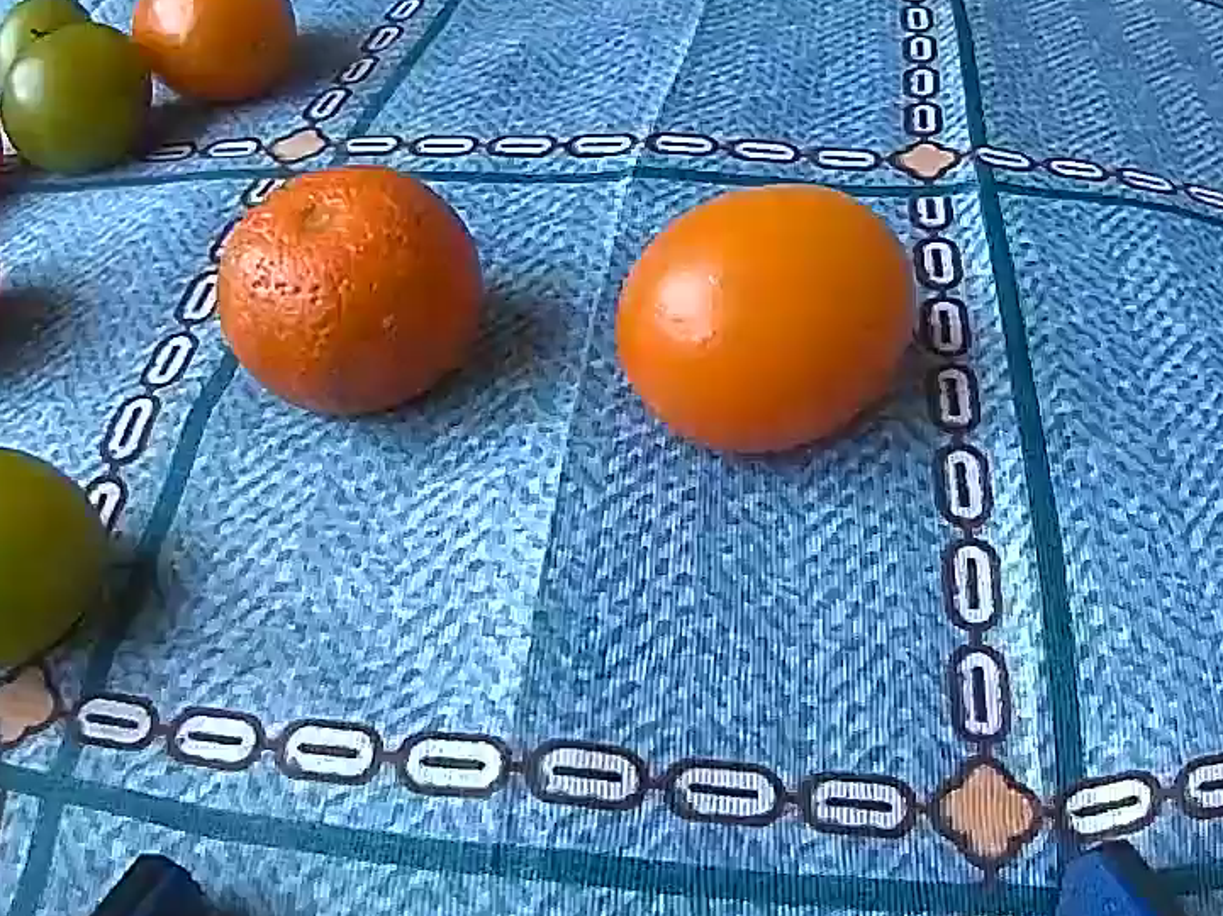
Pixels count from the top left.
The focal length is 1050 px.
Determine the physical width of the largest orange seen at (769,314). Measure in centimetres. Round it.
4cm
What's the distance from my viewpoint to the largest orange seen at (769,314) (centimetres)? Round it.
13cm
